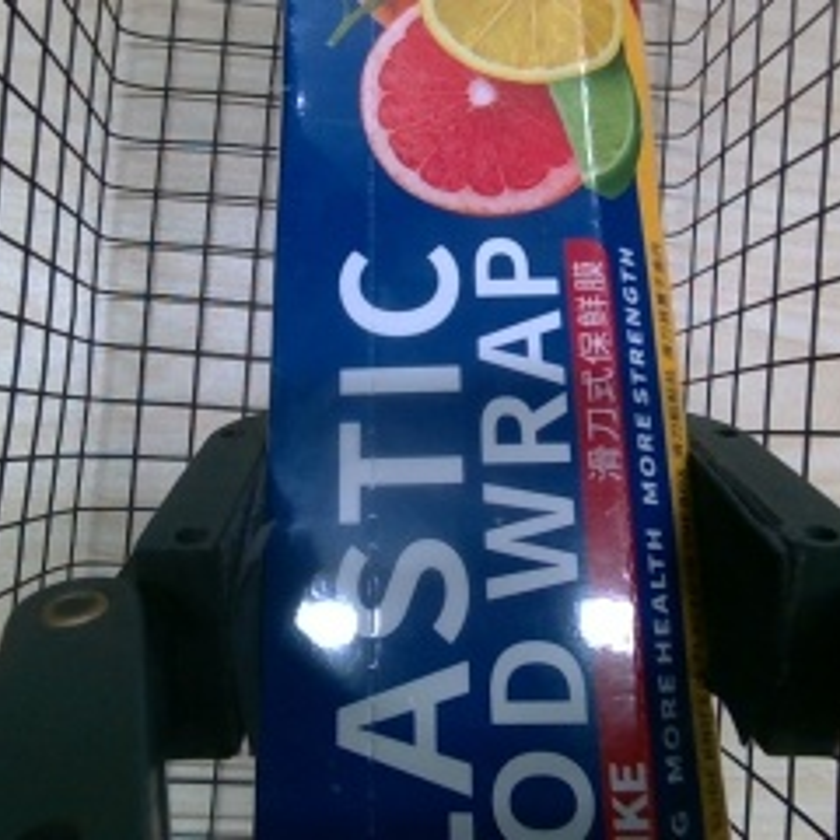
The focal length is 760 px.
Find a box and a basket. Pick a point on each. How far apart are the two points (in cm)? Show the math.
Box: pixel (484, 708), depth ≈ 6.9 cm
Basket: pixel (92, 334), depth ≈ 18.6 cm
Difference in the image plane ≈ 9.5 cm
Depth difference = 18.6 − 6.9 = 11.7 cm
Distance = √(difference in the image plane² + depth difference²) = √(9.5² + 11.7²) = 15.1 cm
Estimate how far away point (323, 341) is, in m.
0.078
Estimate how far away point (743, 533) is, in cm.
7.3
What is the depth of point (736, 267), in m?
0.200
